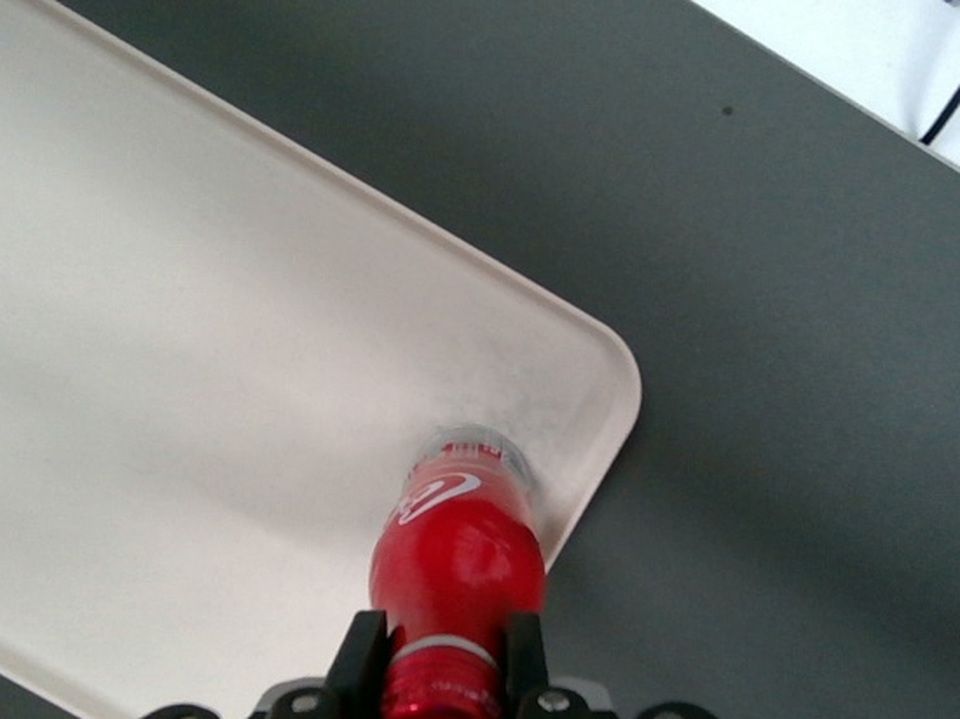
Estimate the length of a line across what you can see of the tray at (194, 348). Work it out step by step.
Physical size ~ 27.5 cm
Opposite edges: (4, 673), (308, 154)
Size in pixels = sqrt((308 - 4)**2 + (673 - 154)**2) = 601 px
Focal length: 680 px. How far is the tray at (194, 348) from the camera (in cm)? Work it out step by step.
Depth = focal length * physical size / size in pixels = 680 * 27.5 / 601 = 31.1 cm
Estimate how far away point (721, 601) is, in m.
0.314
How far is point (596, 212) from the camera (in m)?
0.309
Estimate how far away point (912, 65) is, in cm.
31.5
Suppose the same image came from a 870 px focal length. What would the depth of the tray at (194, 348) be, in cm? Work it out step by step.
Depth = focal length * physical size / size in pixels = 870 * 27.5 / 601 = 39.8 cm
